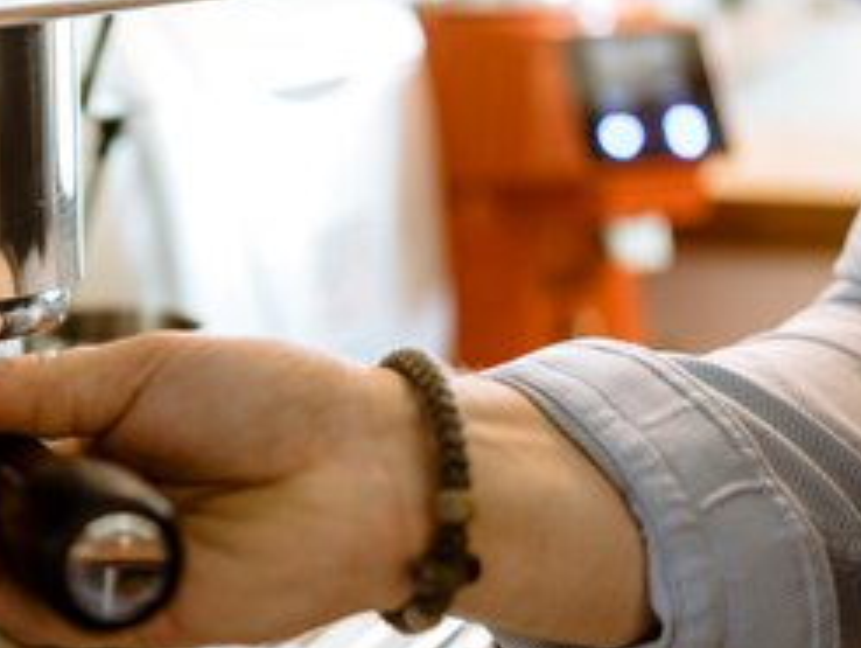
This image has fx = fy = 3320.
Estimate depth: the shirt cuff. Report lengths in centimetres.
89.0 cm
What's the z-distance of the beaded bracelet from the camera? Report lengths in centimetres.
86.4 cm
The gray shirt sleeve seen at (806, 457) is how far from the beaded bracelet seen at (449, 499)? Report lengths in centimetres.
11.8 cm
How much length does the beaded bracelet have? Report lengths in centimetres.
7.0 cm
